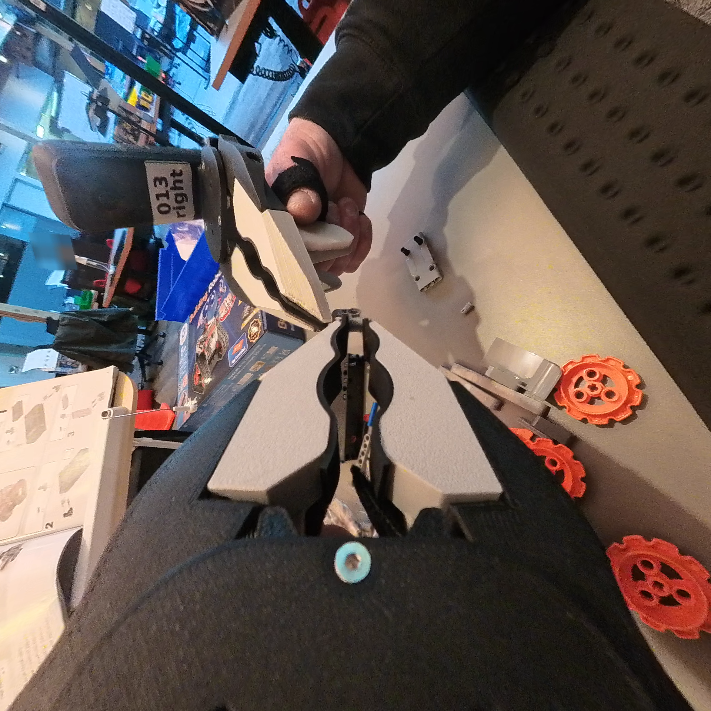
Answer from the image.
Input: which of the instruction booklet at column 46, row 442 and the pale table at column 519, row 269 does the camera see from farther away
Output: The instruction booklet
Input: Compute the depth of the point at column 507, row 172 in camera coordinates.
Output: Around 0.24 m
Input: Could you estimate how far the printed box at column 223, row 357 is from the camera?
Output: Around 0.43 m
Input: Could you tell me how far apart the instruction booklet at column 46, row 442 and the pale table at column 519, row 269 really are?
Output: Around 0.52 m
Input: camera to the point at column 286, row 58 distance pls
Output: Around 2.09 m
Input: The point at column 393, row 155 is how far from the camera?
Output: Around 0.25 m
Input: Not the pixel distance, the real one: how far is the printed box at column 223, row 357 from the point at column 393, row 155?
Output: Around 0.33 m
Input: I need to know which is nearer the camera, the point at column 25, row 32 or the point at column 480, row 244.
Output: The point at column 480, row 244
